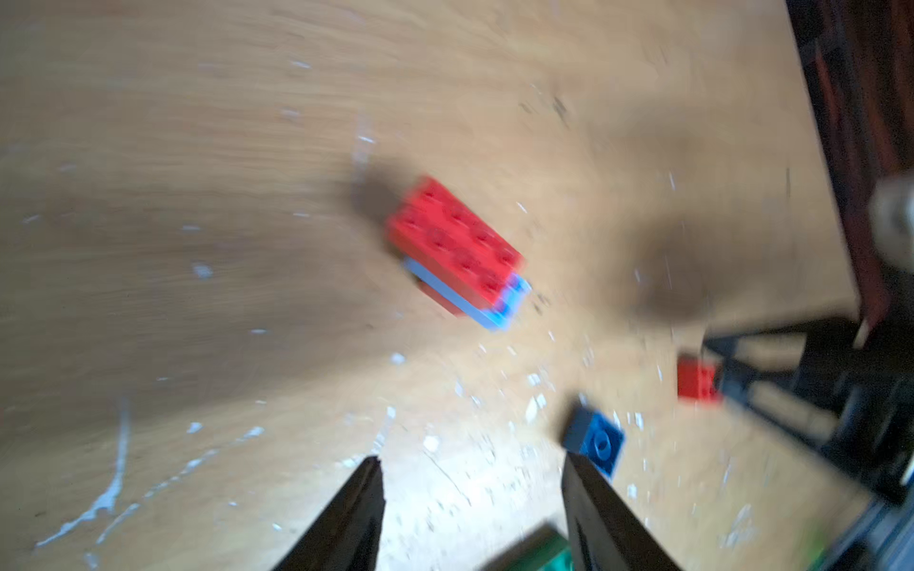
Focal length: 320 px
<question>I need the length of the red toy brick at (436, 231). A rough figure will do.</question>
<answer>6 cm.</answer>
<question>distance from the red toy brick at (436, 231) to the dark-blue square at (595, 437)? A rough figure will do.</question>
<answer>18 cm.</answer>
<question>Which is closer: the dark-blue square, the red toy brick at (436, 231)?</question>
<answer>The red toy brick.</answer>
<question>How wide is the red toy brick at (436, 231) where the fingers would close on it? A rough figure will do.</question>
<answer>3 cm.</answer>
